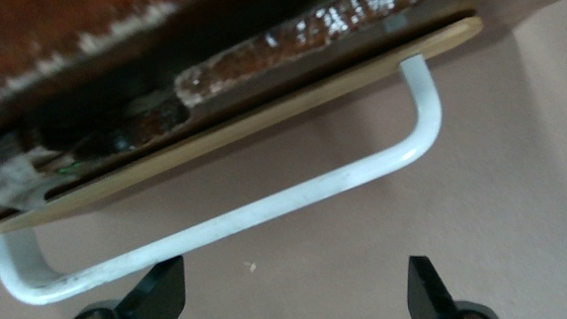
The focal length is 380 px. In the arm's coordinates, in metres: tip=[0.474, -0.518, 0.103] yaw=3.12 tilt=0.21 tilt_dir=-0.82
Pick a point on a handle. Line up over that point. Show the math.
Handle: at (32, 280)
Spot straight below the gripper: (328, 227)
Offset right in the image: about -0.086 m
Offset up in the image: about 0.009 m, ignoring height (the point only appears below the landing spot because of the viewpoint)
Image right, in the arm's axes = (cos(yaw), sin(yaw)) = (cos(3.12), sin(3.12)) = (-1.000, 0.022)
Image up, in the arm's axes = (-sin(yaw), cos(yaw)) = (-0.022, -1.000)
Move = offset right * image right + offset up * image up = -0.086 * (-1.000, 0.022) + 0.009 * (-0.022, -1.000) = (0.086, -0.011) m
Goal = tip + move = (0.474, -0.518) + (0.086, -0.011) = (0.560, -0.529) m
Length of the move = sqrt(0.086^2 + (-0.011)^2) = 0.087 m
Lined up before moving (within 0.02 m)? 0.087 >= 0.02, so no
